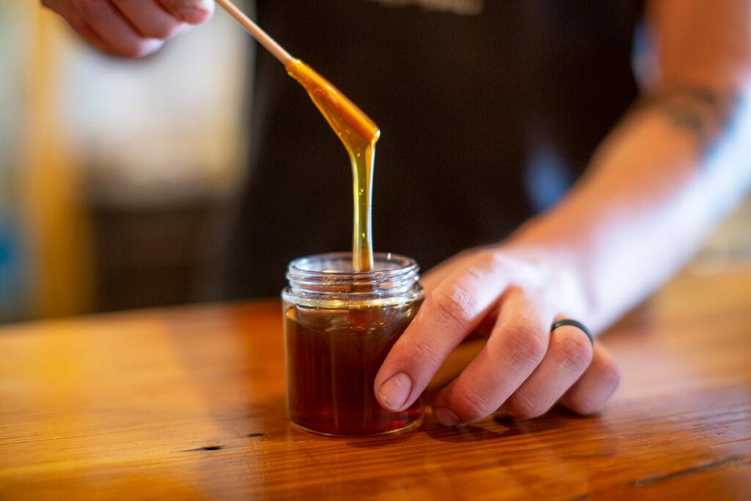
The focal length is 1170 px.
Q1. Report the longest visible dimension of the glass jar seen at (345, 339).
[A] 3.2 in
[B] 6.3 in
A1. [A] 3.2 in

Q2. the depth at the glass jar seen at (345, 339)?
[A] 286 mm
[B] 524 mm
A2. [B] 524 mm

